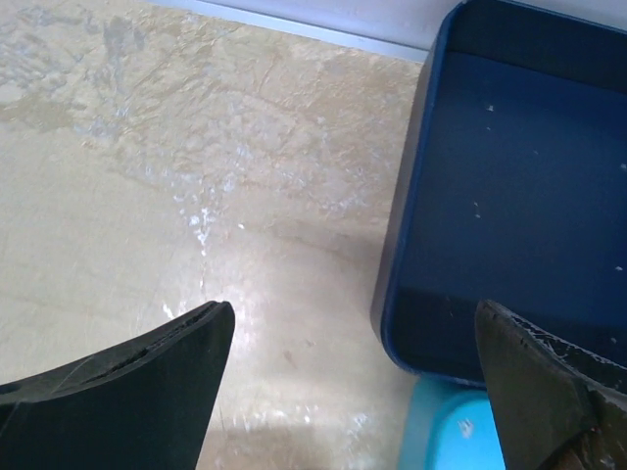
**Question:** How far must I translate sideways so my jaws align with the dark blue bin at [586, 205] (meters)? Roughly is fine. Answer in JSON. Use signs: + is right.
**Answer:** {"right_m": 0.14}

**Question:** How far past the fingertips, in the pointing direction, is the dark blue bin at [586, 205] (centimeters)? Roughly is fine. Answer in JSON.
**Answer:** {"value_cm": 11}

